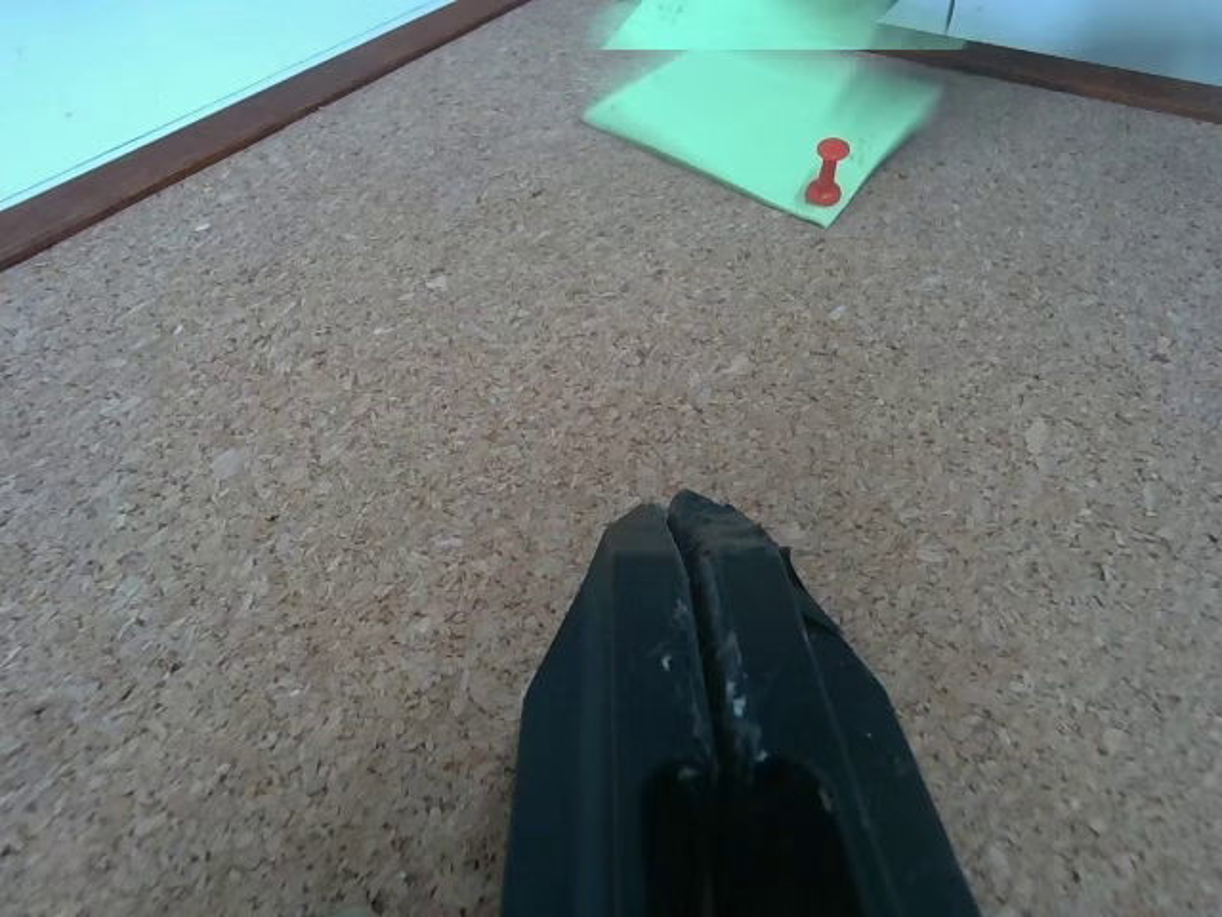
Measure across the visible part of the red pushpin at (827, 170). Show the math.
Actual size: about 1.5 cm
Edges: (821, 206), (833, 138)
Size in the image = sqrt((833 - 821)^2 + (206 - 138)^2) = 69 px
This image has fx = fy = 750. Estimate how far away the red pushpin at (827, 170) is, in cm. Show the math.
Depth = focal length * actual size / size in the image = 750 * 1.5 / 69 = 16.3 cm
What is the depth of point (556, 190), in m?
0.17
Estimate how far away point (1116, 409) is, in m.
0.12
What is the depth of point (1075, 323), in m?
0.14
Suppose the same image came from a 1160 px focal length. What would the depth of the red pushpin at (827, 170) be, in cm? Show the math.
Depth = focal length * actual size / size in the image = 1160 * 1.5 / 69 = 25.2 cm
